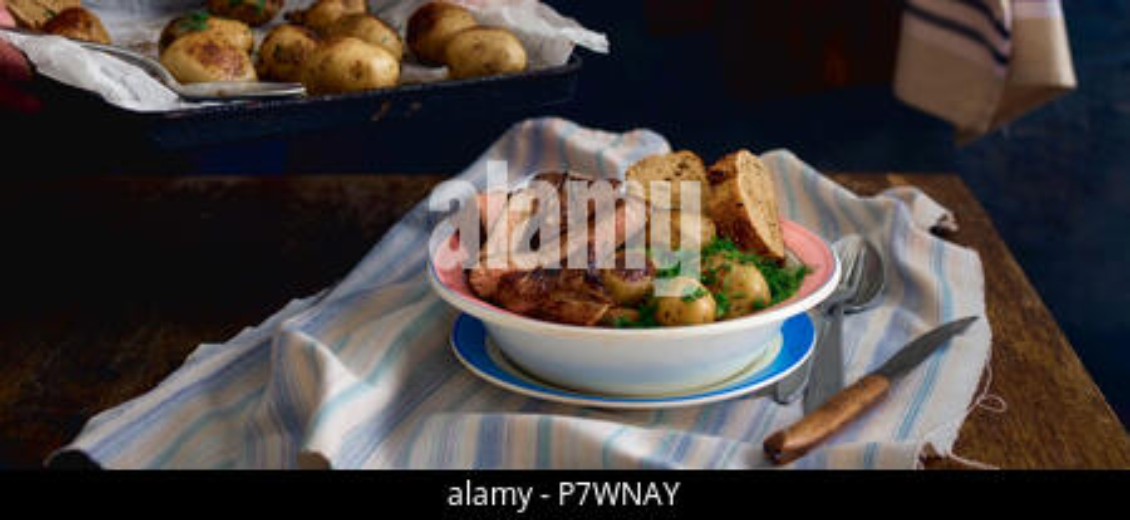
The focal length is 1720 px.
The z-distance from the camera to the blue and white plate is 96.9 cm.
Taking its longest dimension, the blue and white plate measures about 20.1 cm.
